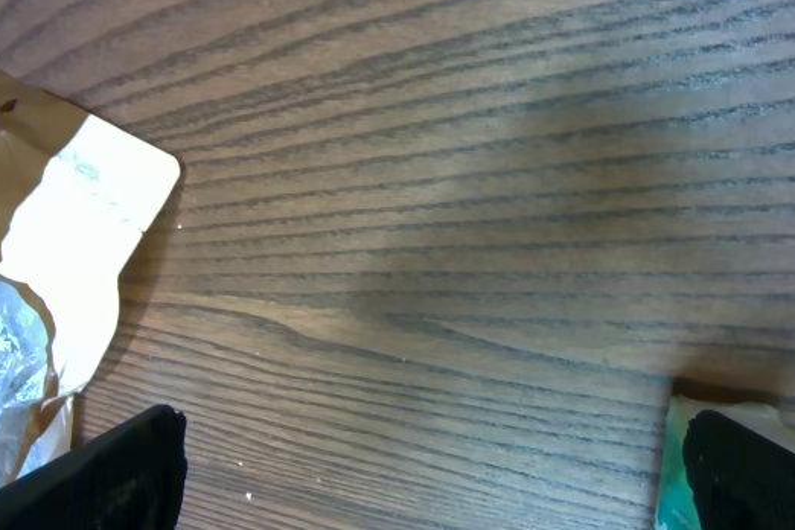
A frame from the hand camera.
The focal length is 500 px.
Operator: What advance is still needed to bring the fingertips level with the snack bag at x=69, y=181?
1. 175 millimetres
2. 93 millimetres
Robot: 2
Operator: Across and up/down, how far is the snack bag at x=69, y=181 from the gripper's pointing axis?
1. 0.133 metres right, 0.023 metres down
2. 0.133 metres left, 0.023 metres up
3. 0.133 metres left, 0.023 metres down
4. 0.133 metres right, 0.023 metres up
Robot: 2
